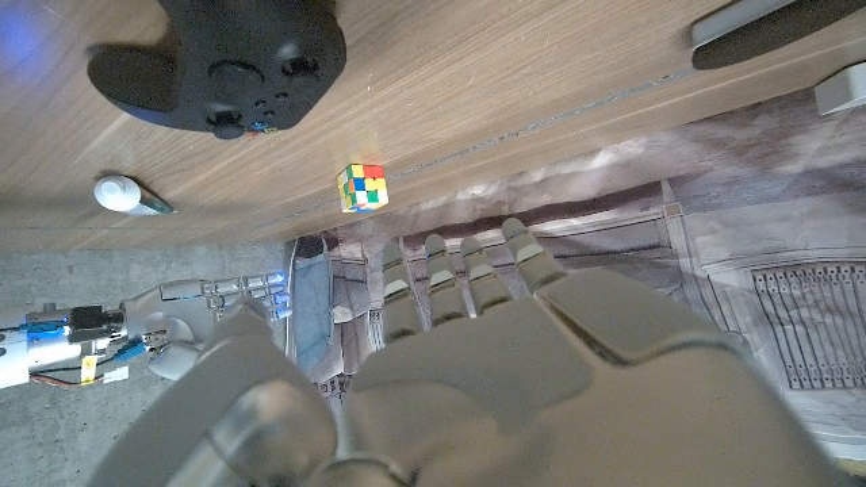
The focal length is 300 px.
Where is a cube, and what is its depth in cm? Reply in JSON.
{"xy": [361, 187], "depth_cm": 44.9}
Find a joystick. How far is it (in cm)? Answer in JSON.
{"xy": [248, 76], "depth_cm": 15.2}
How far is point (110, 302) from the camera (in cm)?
71.9
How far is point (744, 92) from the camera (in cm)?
45.0
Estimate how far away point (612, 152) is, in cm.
61.8
